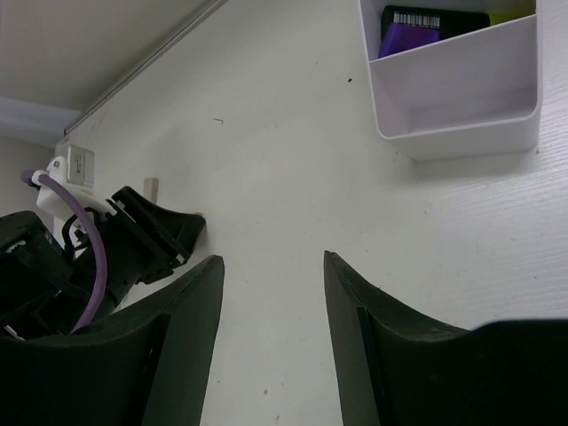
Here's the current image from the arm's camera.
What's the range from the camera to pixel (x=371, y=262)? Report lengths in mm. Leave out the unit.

310

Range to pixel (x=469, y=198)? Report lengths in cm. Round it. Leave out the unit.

27

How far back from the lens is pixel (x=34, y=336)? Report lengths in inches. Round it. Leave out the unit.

10

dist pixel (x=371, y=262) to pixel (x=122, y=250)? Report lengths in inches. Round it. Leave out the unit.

9

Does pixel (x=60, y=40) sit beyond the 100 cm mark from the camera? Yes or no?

No

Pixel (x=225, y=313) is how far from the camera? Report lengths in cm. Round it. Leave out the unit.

41

